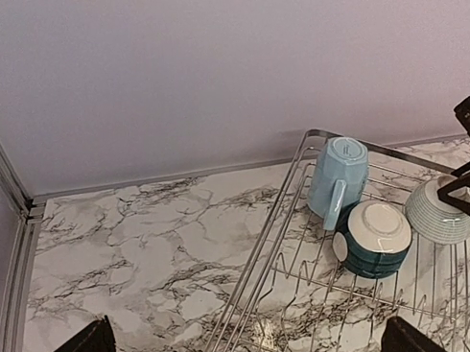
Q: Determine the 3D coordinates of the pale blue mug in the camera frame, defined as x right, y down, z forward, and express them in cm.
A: (12.8, -0.3, 41.6)
